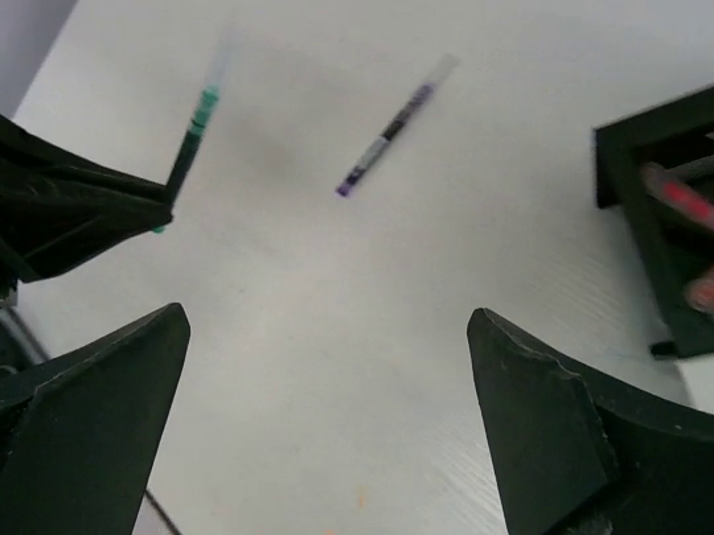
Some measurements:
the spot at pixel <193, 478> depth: 45.5cm.
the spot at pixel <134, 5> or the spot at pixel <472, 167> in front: The spot at pixel <472, 167>.
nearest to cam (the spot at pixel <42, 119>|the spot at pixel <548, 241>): The spot at pixel <548, 241>.
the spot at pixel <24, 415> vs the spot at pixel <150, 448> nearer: The spot at pixel <24, 415>.
